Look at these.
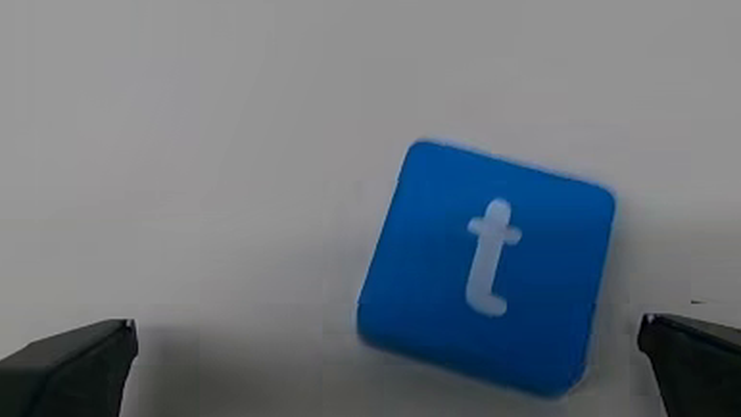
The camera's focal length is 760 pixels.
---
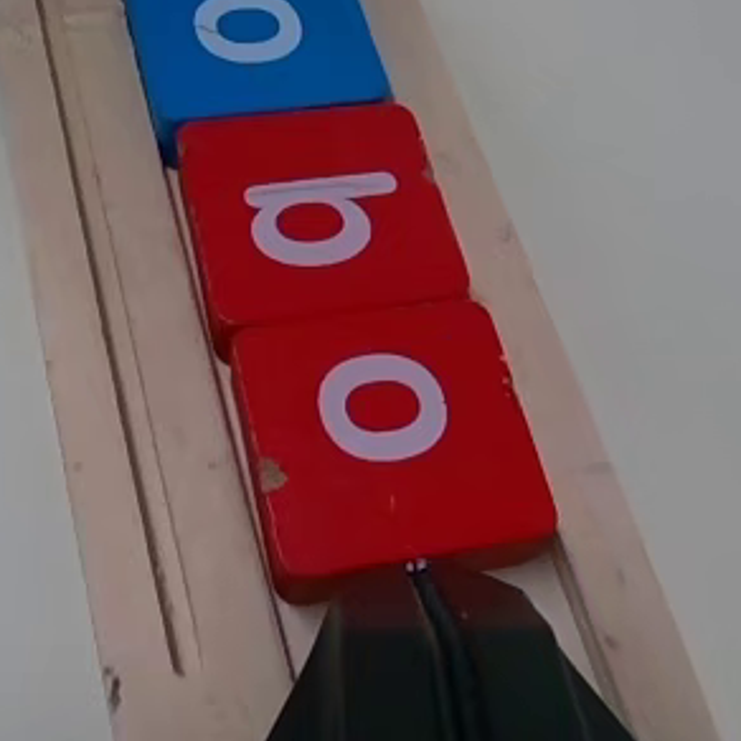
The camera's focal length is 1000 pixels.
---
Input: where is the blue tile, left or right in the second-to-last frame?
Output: right
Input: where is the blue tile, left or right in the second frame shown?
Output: left
